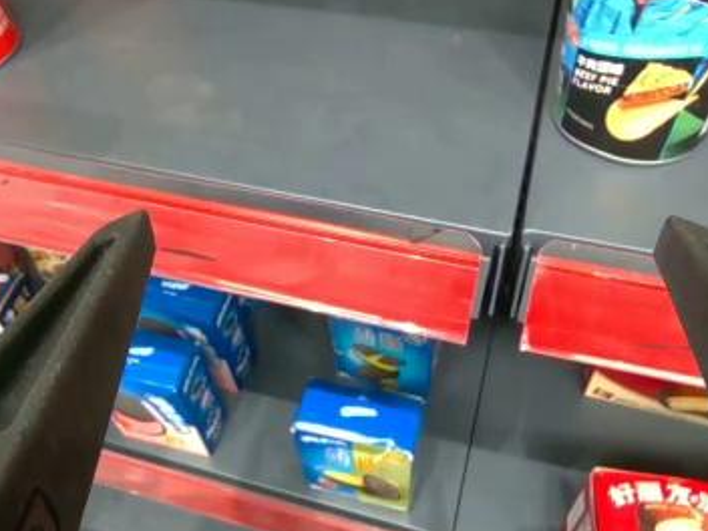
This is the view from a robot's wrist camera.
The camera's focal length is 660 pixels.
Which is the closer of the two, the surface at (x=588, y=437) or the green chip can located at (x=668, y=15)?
the green chip can located at (x=668, y=15)
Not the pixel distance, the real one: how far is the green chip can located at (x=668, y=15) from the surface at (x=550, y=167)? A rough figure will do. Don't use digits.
seven centimetres
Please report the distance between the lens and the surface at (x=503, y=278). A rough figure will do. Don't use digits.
twenty-seven centimetres
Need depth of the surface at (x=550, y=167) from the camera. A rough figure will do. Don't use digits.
twenty-eight centimetres
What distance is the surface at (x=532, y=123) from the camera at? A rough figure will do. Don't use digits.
thirty centimetres
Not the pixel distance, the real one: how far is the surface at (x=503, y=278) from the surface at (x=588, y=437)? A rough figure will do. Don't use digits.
forty-four centimetres
